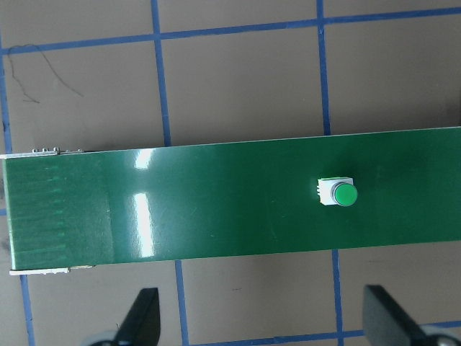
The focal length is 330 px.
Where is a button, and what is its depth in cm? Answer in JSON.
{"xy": [338, 193], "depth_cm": 37.8}
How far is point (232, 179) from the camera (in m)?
0.436
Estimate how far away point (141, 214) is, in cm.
43.8
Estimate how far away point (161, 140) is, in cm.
50.3
